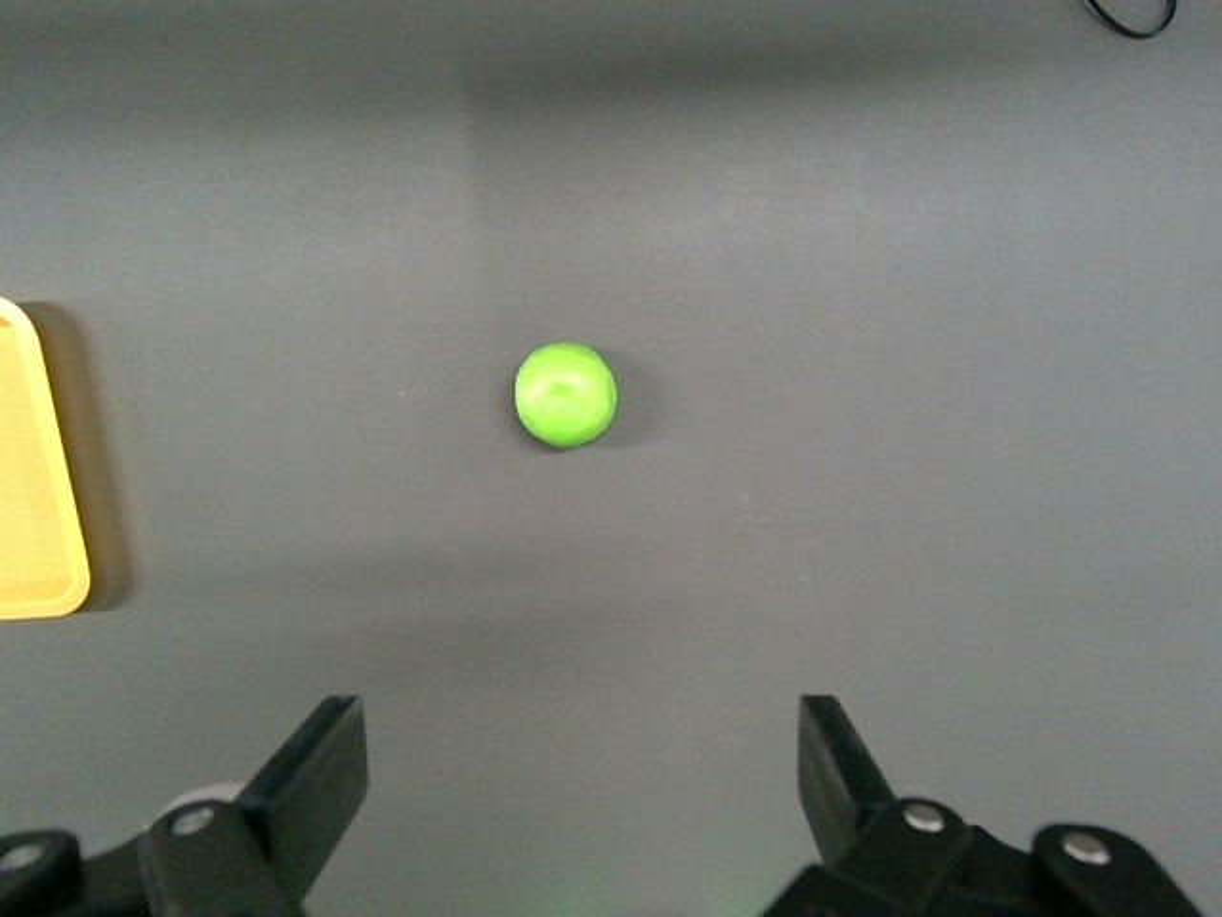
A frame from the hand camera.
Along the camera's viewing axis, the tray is 622 mm out.
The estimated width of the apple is 76 mm.
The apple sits 529 mm from the camera.
